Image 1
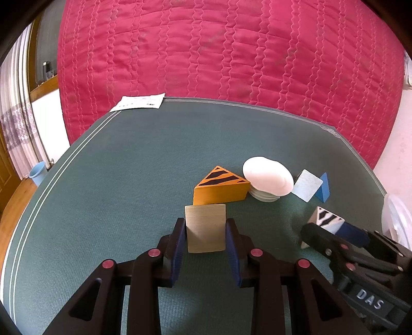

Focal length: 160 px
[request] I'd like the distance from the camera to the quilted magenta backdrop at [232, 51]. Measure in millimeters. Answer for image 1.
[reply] about 352 mm
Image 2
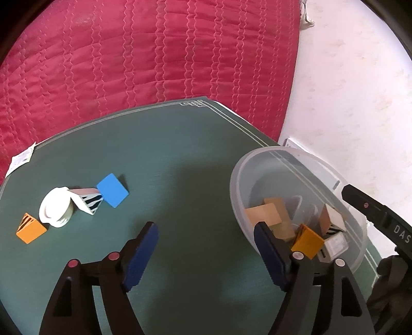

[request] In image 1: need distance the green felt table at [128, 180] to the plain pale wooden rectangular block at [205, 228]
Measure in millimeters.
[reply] about 125 mm
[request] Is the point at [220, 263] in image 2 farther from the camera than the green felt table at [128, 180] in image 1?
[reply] no
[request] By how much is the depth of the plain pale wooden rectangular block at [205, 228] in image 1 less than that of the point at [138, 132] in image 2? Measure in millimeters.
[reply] 203 mm
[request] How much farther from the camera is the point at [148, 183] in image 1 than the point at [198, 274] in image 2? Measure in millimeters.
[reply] 49 mm
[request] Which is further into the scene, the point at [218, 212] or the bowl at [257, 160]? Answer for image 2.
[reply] the bowl at [257, 160]
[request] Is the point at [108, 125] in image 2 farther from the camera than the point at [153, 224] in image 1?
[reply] yes
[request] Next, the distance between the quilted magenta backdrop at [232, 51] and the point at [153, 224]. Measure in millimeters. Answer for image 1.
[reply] about 492 mm
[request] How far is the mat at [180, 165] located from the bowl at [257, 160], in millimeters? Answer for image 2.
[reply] about 121 mm
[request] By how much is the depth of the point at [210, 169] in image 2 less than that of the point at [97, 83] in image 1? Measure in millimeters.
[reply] 158 mm
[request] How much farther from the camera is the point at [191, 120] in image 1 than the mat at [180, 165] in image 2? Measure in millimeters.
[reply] 70 mm
